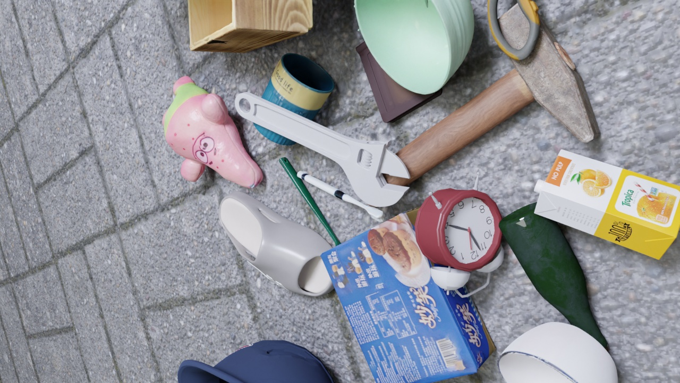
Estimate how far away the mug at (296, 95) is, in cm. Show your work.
Opposite edges: (314, 62), (266, 138)
Actual size ≈ 13.1 cm
Size in pixels = √((314 - 266)² + (138 - 62)²) = 90 px
Focal length ≈ 490 px
Depth = focal length × actual size / size in pixels = 490 × 13.1 / 90 = 71.3 cm
